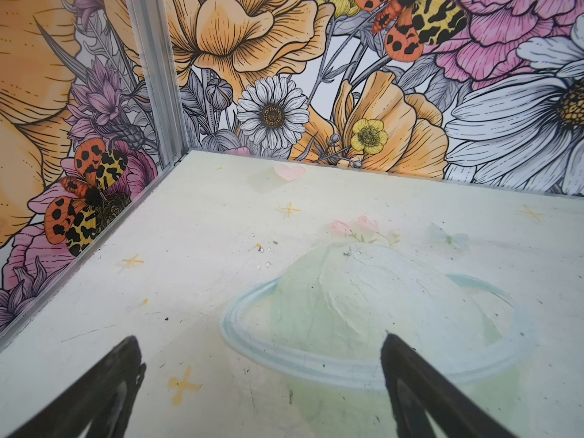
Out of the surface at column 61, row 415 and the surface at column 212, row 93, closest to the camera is the surface at column 61, row 415.
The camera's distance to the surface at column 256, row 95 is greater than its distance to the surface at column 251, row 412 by 24.3 cm.
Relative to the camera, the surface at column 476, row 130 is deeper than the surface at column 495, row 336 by 17.1 cm.
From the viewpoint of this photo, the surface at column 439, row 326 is 23.8 cm away.
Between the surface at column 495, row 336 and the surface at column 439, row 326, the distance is 4.5 cm.
